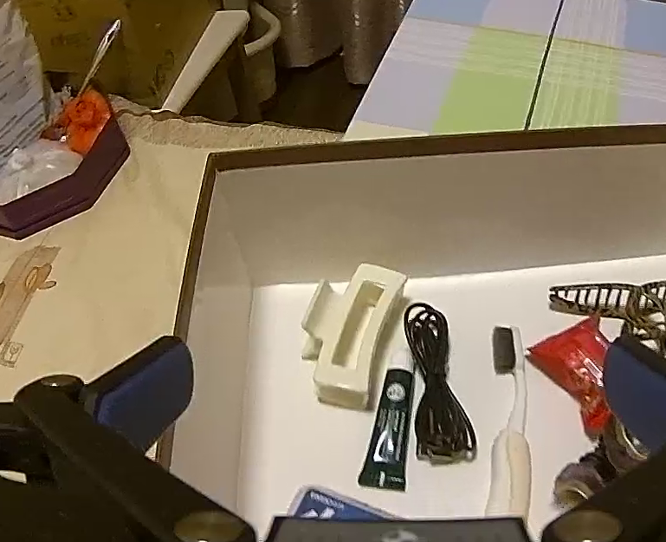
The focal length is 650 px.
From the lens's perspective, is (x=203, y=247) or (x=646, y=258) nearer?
(x=203, y=247)

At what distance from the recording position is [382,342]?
0.386 metres

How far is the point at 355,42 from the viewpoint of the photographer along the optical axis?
5.468ft

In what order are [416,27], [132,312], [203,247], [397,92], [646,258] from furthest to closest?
[132,312], [416,27], [397,92], [646,258], [203,247]

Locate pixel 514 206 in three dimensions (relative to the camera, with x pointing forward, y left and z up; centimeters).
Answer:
(36.5, -10.6, 3.7)

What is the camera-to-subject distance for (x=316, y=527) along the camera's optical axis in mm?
66

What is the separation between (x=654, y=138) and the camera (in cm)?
32.4

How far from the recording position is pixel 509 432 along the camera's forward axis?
339 mm

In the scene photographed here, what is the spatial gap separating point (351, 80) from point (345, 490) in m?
1.571

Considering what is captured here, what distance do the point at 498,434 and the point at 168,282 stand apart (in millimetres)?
556

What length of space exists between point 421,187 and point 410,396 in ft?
0.384

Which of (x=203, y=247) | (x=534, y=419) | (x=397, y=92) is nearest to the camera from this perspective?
(x=203, y=247)

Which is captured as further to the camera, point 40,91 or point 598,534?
point 40,91

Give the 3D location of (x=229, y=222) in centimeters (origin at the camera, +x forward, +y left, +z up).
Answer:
(37.1, 6.0, 2.7)

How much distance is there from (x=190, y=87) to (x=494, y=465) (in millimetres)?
1009

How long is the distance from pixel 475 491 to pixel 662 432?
0.239m

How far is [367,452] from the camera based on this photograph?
343mm

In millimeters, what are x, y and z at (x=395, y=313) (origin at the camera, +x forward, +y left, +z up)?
(400, -38, -27)

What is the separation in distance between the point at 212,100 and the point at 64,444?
1.283 metres

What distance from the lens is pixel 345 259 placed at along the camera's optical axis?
0.402 m

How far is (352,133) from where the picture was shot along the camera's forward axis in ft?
1.684

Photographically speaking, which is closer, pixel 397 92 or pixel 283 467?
pixel 283 467

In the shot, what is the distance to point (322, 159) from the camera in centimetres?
34.1
